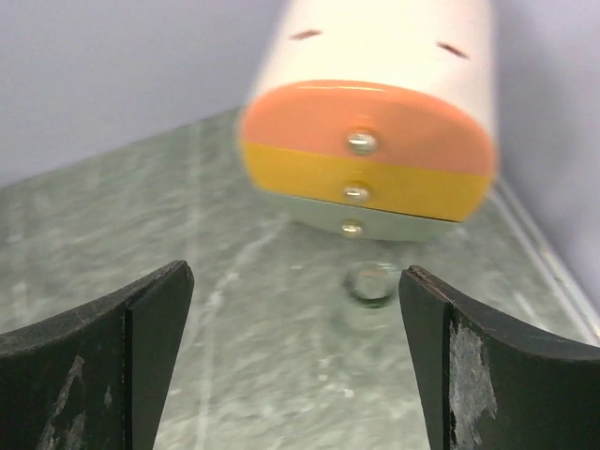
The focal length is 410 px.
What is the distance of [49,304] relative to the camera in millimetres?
505

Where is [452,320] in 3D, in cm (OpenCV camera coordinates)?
(3.5, 2.2, 9.3)

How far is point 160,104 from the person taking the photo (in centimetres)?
56.8

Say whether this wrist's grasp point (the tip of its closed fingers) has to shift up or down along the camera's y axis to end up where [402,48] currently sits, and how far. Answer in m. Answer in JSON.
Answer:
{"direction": "up", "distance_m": 0.147}

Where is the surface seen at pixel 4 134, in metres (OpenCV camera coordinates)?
(-0.380, -0.116, 0.527)

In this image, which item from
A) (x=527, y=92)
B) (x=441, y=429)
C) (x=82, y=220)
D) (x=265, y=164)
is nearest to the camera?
(x=441, y=429)

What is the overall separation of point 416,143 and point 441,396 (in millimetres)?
241

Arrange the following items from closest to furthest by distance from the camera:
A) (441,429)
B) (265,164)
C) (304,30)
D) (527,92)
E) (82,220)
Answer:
1. (441,429)
2. (304,30)
3. (265,164)
4. (527,92)
5. (82,220)

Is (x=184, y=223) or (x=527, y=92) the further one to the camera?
(x=184, y=223)

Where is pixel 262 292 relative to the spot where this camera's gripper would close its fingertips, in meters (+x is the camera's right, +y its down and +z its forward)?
(-0.043, 0.063, 0.337)

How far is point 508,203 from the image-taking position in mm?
513

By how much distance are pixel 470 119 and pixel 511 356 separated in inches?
10.04

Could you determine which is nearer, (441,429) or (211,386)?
(441,429)

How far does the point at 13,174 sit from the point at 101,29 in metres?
0.267

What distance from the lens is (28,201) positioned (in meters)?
0.575

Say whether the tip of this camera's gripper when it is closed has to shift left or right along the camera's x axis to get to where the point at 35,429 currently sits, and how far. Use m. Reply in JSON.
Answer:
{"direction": "left", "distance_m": 0.042}

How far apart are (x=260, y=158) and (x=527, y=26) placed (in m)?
0.324

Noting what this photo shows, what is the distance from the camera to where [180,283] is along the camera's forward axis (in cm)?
13.9

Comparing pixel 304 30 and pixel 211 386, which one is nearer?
pixel 304 30

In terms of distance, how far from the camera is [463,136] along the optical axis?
0.969 feet

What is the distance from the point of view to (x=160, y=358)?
0.121 metres

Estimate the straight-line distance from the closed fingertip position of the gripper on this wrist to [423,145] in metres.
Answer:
0.204

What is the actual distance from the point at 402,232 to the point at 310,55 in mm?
221

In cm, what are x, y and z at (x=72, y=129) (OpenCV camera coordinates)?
(-30.8, -12.9, 55.5)

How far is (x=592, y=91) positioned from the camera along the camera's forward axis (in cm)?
37.9

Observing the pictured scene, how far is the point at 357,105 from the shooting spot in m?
0.291

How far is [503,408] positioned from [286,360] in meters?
0.403
